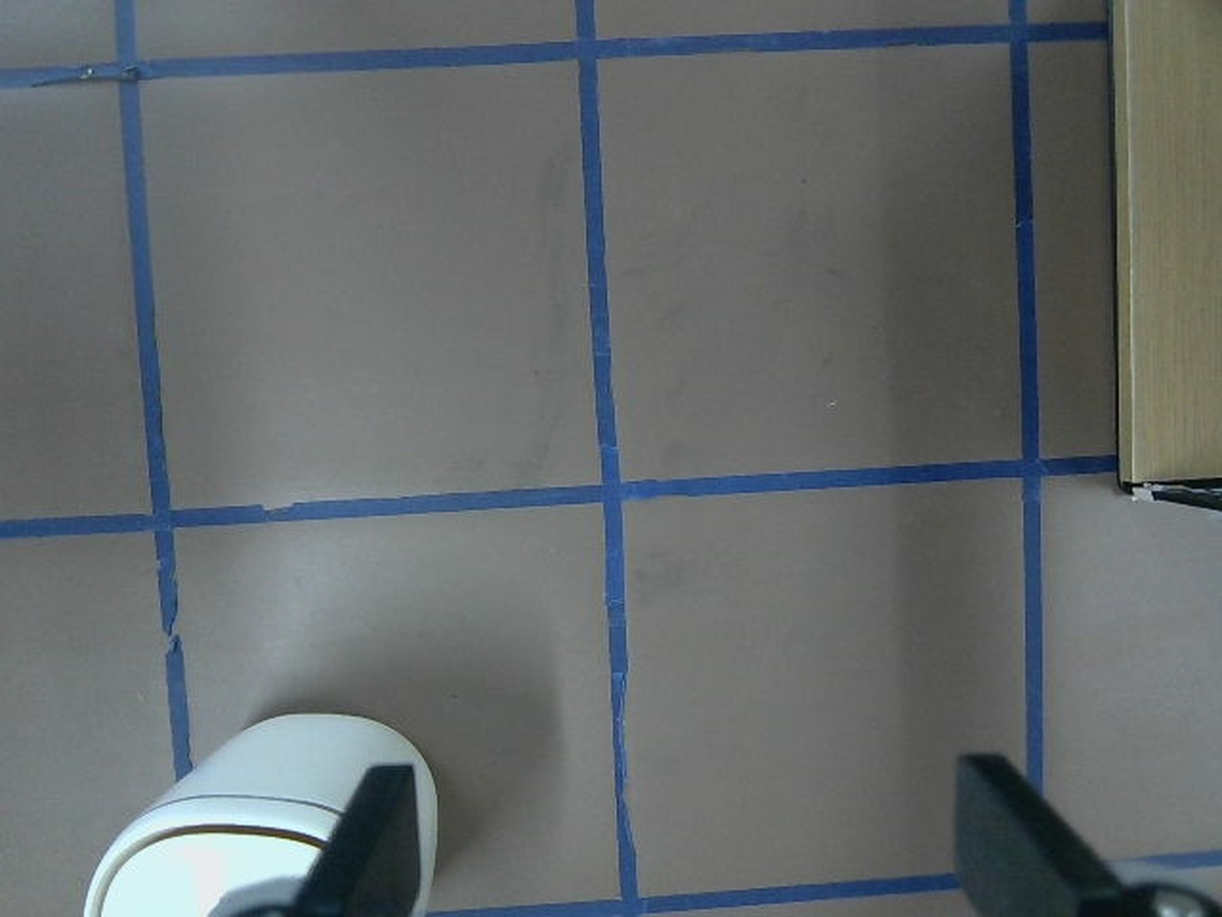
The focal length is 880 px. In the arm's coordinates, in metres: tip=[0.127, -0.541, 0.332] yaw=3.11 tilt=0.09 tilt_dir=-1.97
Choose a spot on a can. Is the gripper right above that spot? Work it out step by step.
Can: at (270, 812)
Spot straight below the gripper: (620, 558)
Error right in the picture ~ -0.148 m
Error up in the picture ~ -0.085 m
Picture right, in the arm's axes = (cos(yaw), sin(yaw)) = (cos(3.11), sin(3.11)) = (-1.000, 0.032)
Picture up, in the arm's axes = (-sin(yaw), cos(yaw)) = (-0.032, -1.000)
Move = error right * picture right + error up * picture up = -0.148 * (-1.000, 0.032) + (-0.085) * (-0.032, -1.000) = (0.151, 0.080) m
Target = tip + move = (0.127, -0.541) + (0.151, 0.080) = (0.278, -0.461) m
Length of the move = sqrt(0.151**2 + 0.080**2) = 0.171 m
Lined up (within 0.02 m)? 0.171 >= 0.02, so no
